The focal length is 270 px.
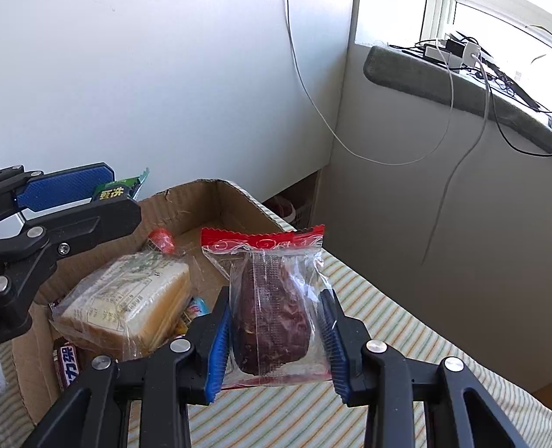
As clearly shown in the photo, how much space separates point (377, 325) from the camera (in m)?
0.225

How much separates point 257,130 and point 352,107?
241 mm

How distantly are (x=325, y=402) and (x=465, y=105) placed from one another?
0.483 m

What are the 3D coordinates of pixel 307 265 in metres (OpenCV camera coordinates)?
(0.012, 0.016, 0.102)

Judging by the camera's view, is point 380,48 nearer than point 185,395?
No

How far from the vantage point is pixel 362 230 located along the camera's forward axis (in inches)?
25.93

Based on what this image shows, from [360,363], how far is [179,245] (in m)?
0.245

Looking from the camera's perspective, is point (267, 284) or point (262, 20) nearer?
point (267, 284)

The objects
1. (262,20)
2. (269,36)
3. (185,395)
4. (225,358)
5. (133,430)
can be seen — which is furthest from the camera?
(269,36)

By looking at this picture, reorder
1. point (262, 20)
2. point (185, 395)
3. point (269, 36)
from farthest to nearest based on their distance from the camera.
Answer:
point (269, 36) → point (262, 20) → point (185, 395)

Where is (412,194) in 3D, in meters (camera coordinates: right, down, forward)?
(0.286, -0.063, 0.509)

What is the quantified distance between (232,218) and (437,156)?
40.1 centimetres

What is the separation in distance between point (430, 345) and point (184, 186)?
295 mm

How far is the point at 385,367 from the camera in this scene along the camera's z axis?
6.4cm

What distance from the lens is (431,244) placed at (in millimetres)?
518

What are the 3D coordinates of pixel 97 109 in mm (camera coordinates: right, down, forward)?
(-190, -123, 221)

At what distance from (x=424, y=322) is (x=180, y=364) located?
723 mm

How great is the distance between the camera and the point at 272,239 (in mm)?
114

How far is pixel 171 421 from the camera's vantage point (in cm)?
4.6

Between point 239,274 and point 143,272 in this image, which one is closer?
point 239,274

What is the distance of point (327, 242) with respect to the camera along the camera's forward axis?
0.787 metres

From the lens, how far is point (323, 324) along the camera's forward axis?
0.088 m

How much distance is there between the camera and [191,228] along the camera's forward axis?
0.294 metres
